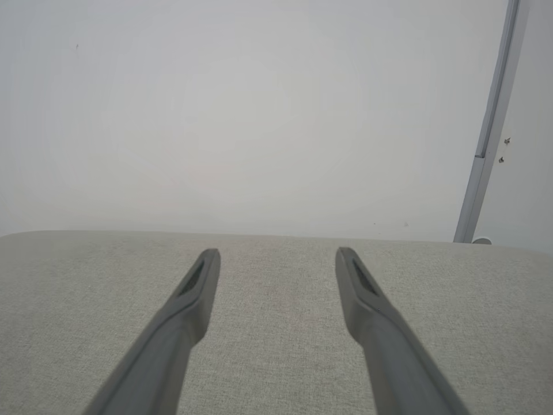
Q: Let me know the depth of the grey metal bar at pixel <491, 121>. Give it in millimeters. Leave out the unit.
A: 492
Q: is the point at <69, 243> behind the point at <50, 354> depth-wise
A: Yes.
Q: Work out which of the point at <487, 309> and the point at <363, 102> is closer to the camera.
A: point at <487, 309>
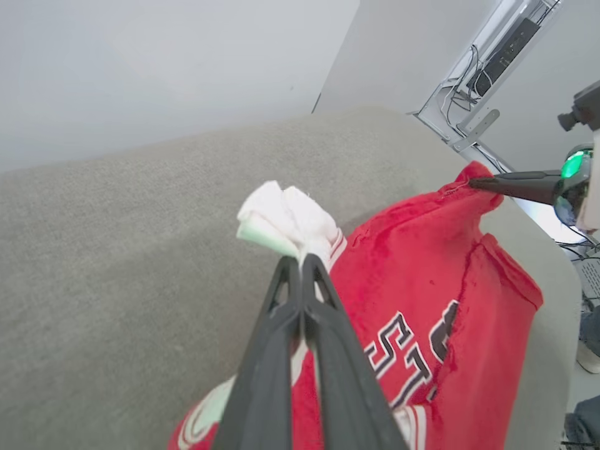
Q: Let me know the depth of the plain pale grey wall at pixel <91, 75>. Give it in millimeters. Leave out the unit.
A: 331
Q: is the point at <23, 410> behind the point at <260, 277> depth-wise
A: No.
Q: Work out which of the point at <49, 28> and the point at <189, 313> is closer to the camera.
A: point at <189, 313>
